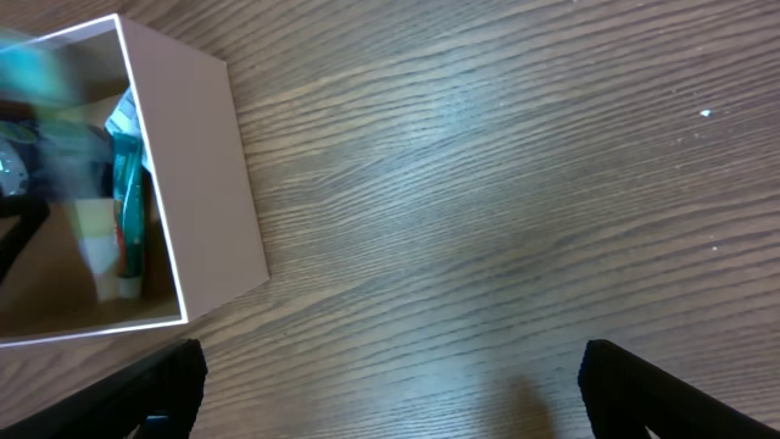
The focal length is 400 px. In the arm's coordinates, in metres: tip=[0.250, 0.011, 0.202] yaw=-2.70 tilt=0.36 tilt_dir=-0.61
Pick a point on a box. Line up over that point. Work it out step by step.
Box: at (204, 245)
Where the gripper would land: (439, 232)
Gap right in the picture ≈ -0.149 m
Gap up in the picture ≈ -0.004 m
Picture right, in the arm's axes = (cos(yaw), sin(yaw)) = (cos(-2.70), sin(-2.70)) = (-0.904, -0.427)
Picture up, in the arm's axes = (-sin(yaw), cos(yaw)) = (0.427, -0.904)
Move = gap right × picture right + gap up × picture up = -0.149 × (-0.904, -0.427) + (-0.004) × (0.427, -0.904) = (0.133, 0.067) m
New position = tip + move = (0.250, 0.011) + (0.133, 0.067) = (0.383, 0.078) m
Distance to move = √(0.133² + 0.067²) = 0.149 m
Lined up to begin with (within 0.02 m)? 0.149 ≥ 0.02, so no
